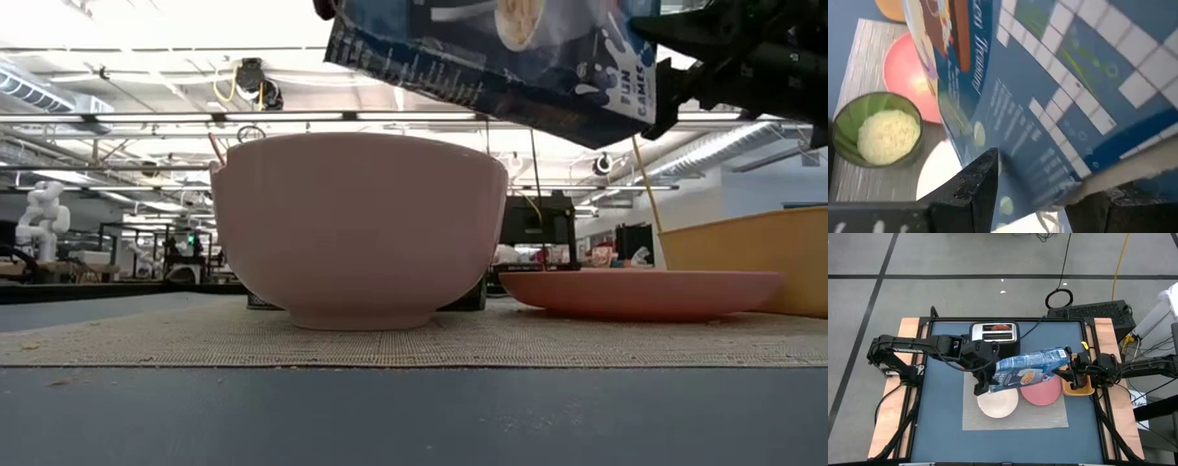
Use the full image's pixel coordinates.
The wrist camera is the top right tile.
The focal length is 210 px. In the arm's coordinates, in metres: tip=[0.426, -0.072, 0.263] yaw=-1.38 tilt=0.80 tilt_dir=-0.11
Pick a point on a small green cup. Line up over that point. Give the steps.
Small green cup: at (878, 132)
Where the gripper would land: (972, 190)
Gap right in the picture ~ -0.129 m
Gap up in the picture ~ 0.062 m
Picture right, in the arm's axes = (cos(yaw), sin(yaw)) = (cos(-1.38), sin(-1.38)) = (0.190, -0.982)
Picture up, in the arm's axes = (-sin(yaw), cos(yaw)) = (0.982, 0.190)
Move = gap right * picture right + gap up * picture up = -0.129 * (0.190, -0.982) + 0.062 * (0.982, 0.190) = (0.036, 0.138) m
New position = tip + move = (0.426, -0.072) + (0.036, 0.138) = (0.462, 0.066) m
Distance to move = sqrt(0.036**2 + 0.138**2) = 0.143 m
Lined up to begin with (within 0.02 m)? 0.143 >= 0.02, so no
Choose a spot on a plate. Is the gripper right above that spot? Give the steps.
Plate: at (905, 74)
Where the gripper would land: (972, 190)
Gap right in the picture ~ -0.130 m
Gap up in the picture ~ 0.187 m
Picture right, in the arm's axes = (cos(yaw), sin(yaw)) = (cos(-1.38), sin(-1.38)) = (0.190, -0.982)
Picture up, in the arm's axes = (-sin(yaw), cos(yaw)) = (0.982, 0.190)
Move = gap right * picture right + gap up * picture up = -0.130 * (0.190, -0.982) + 0.187 * (0.982, 0.190) = (0.159, 0.163) m
New position = tip + move = (0.426, -0.072) + (0.159, 0.163) = (0.585, 0.091) m
Distance to move = sqrt(0.159**2 + 0.163**2) = 0.228 m
Lined up (within 0.02 m)? 0.228 >= 0.02, so no
